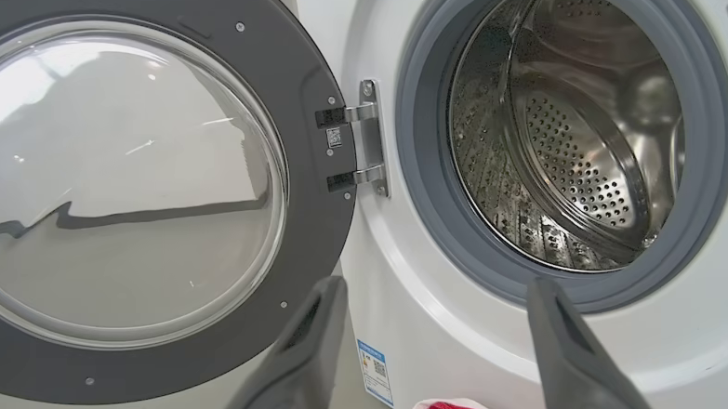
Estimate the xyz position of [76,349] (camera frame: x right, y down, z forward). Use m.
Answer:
(-0.275, 0.140, 0.461)

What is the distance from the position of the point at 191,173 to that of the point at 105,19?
14.4 cm

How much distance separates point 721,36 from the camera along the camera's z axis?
0.878 feet

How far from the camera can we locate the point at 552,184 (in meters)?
0.715

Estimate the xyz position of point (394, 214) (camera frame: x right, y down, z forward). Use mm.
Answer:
(37, 12, 576)

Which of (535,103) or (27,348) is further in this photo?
(535,103)

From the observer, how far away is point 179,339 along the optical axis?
0.501m

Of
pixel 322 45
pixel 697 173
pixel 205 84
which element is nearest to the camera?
pixel 697 173

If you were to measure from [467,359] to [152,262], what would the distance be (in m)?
0.356

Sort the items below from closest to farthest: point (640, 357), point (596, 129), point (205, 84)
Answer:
1. point (640, 357)
2. point (205, 84)
3. point (596, 129)

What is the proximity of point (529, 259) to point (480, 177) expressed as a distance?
0.470 feet

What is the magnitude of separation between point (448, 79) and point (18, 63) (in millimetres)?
387

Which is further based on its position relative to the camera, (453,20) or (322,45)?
(322,45)

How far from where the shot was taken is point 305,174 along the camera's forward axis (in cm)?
50.9

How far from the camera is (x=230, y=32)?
1.450ft

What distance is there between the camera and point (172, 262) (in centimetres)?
47.1

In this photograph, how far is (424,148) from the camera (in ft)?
1.722

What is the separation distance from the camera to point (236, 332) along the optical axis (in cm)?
52.5

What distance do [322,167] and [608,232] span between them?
47.8cm

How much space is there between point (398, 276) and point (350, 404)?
30.8 cm

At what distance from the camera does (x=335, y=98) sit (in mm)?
510

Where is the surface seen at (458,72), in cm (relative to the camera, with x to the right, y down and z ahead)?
(10.6, -15.1, 51.5)

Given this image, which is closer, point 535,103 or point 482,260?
point 482,260
